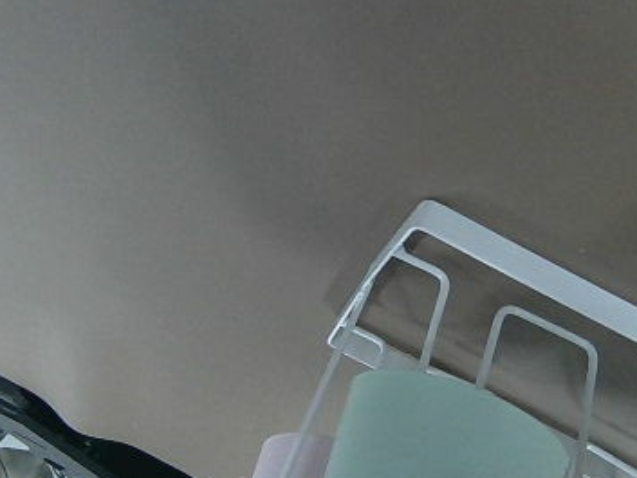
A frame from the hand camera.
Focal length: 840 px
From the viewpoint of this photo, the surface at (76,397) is 75 centimeters away.
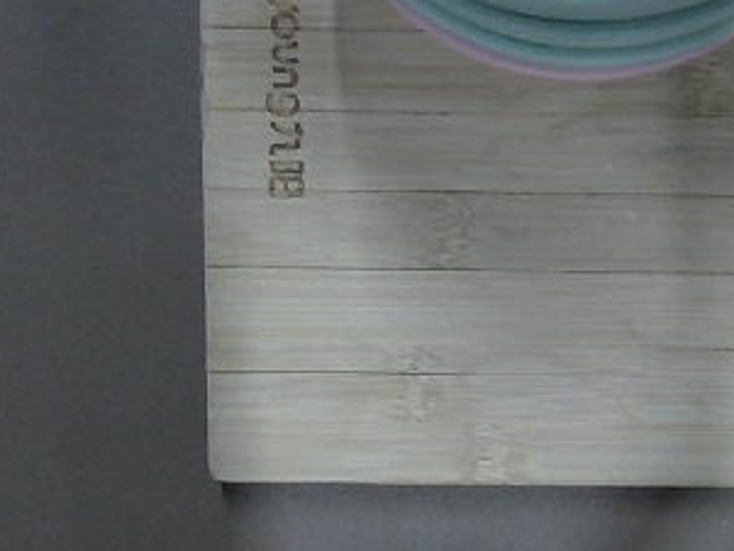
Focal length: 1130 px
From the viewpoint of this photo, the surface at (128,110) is 34 centimeters away.
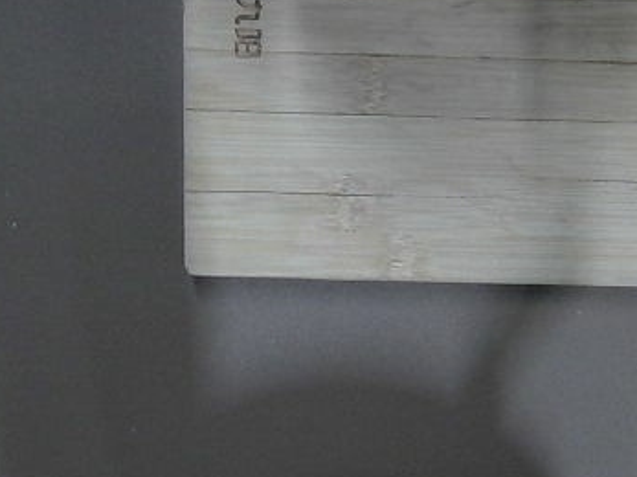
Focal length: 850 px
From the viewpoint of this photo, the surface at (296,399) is 35 centimeters away.
